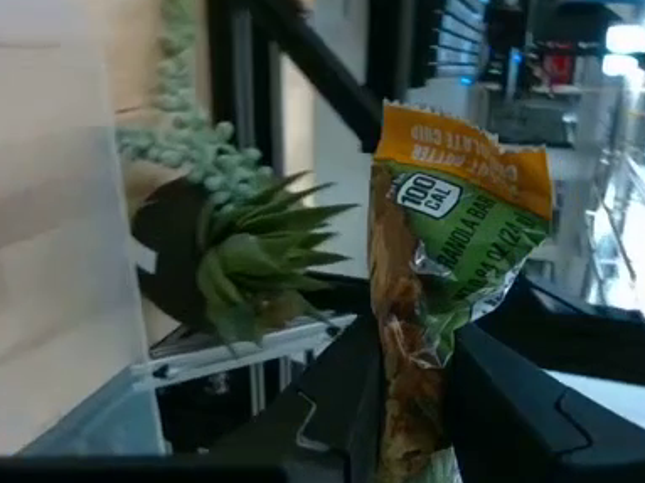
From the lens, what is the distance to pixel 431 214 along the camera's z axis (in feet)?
0.311

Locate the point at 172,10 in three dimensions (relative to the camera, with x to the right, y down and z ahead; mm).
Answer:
(-86, -133, 320)

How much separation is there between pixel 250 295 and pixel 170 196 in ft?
0.226

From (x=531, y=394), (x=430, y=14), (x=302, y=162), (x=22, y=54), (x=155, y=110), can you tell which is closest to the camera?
(x=531, y=394)

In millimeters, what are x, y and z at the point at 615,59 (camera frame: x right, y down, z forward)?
(1979, -1229, 3536)

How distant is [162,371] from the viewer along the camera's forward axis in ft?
1.116

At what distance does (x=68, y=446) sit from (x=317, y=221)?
171 millimetres

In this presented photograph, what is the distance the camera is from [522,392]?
0.070 m

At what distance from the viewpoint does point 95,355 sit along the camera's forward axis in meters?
0.304

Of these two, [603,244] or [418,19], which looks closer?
[418,19]

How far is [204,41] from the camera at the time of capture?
35.5 centimetres

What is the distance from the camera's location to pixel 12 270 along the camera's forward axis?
0.249 m

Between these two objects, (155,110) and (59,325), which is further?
(155,110)

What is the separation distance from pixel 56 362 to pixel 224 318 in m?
0.088

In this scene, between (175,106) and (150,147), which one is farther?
(175,106)

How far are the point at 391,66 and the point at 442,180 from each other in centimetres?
58.5

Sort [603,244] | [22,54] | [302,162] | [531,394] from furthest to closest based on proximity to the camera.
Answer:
[603,244]
[302,162]
[22,54]
[531,394]

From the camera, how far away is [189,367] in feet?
1.134

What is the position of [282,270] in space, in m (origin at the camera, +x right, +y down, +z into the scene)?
(-0.019, 0.014, 0.269)

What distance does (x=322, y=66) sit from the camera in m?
0.342

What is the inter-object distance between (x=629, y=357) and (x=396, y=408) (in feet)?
0.959

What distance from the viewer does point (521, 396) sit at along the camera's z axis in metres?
0.069
